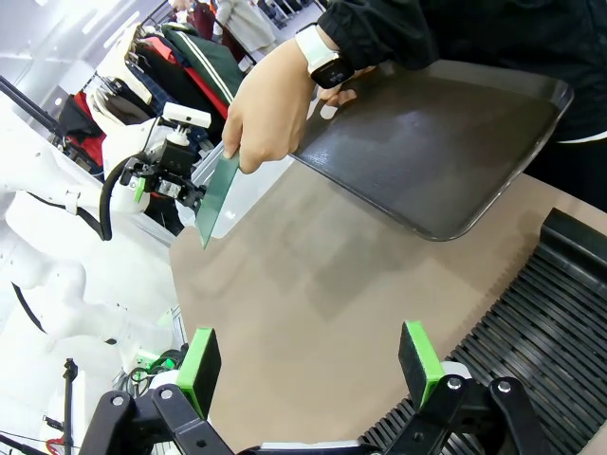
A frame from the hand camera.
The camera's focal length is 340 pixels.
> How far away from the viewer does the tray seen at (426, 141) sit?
Roughly 40.8 centimeters
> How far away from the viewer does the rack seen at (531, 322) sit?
Roughly 28.2 centimeters
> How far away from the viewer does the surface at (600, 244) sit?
Roughly 24.7 centimeters
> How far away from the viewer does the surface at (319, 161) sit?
Roughly 54.1 centimeters
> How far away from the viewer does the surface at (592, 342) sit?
Roughly 22.8 centimeters
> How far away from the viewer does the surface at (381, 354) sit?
Roughly 39.5 centimeters
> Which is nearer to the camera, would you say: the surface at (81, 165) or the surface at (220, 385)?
The surface at (220, 385)
